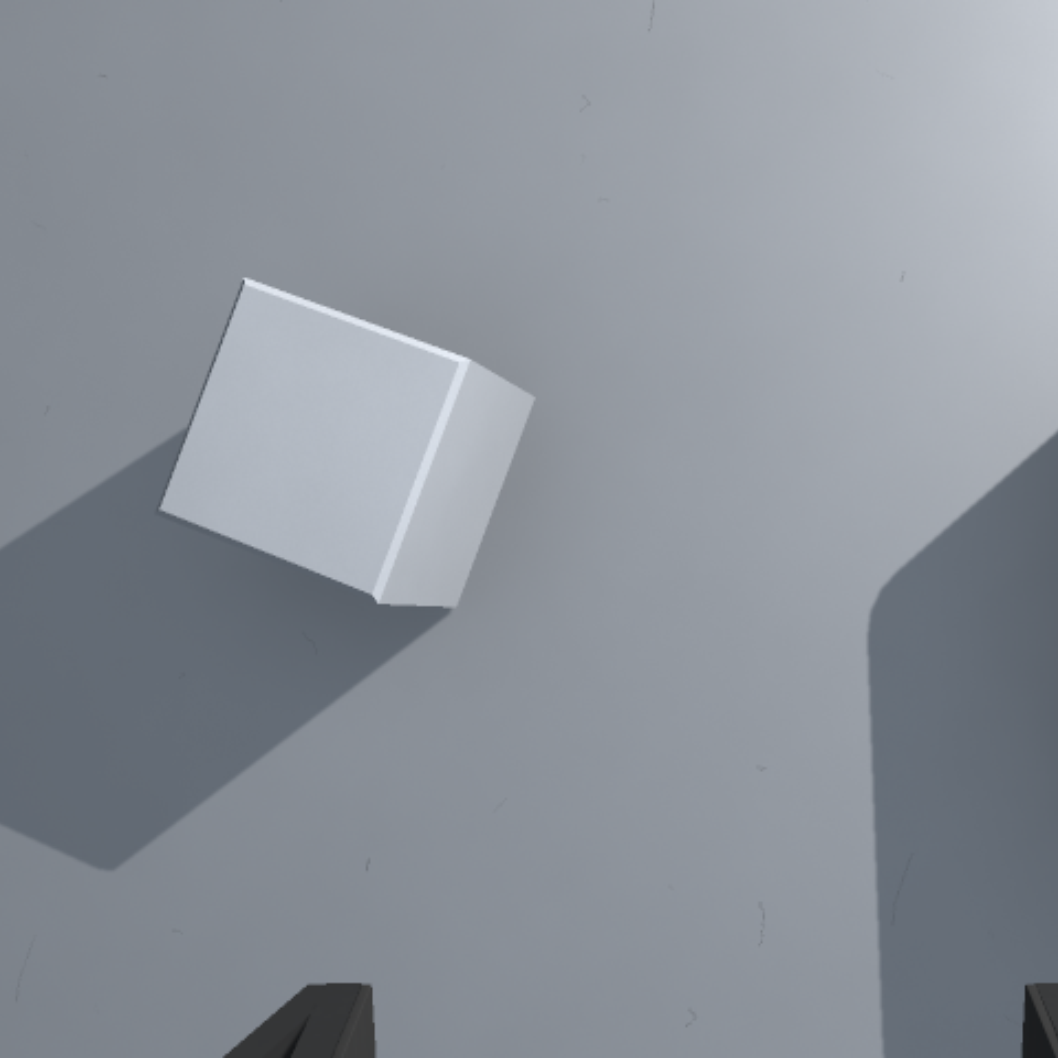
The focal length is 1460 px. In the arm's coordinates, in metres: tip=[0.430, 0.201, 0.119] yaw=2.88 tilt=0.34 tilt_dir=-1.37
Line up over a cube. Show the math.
Cube: pixel (344, 450)
Going straight down, the gripper lands at: (843, 779)
Offset right in the picture ~ -0.096 m
Offset up in the picture ~ 0.069 m
Picture right, in the arm's axes = (cos(yaw), sin(yaw)) = (cos(2.88), sin(2.88)) = (-0.966, 0.259)
Picture up, in the arm's axes = (-sin(yaw), cos(yaw)) = (-0.259, -0.966)
Move = offset right * picture right + offset up * picture up = -0.096 * (-0.966, 0.259) + 0.069 * (-0.259, -0.966) = (0.075, -0.092) m
New position = tip + move = (0.430, 0.201) + (0.075, -0.092) = (0.505, 0.109) m
Distance to move = sqrt(0.075**2 + (-0.092)**2) = 0.119 m
Lined up before moving (within 0.02 m)? 0.119 >= 0.02, so no
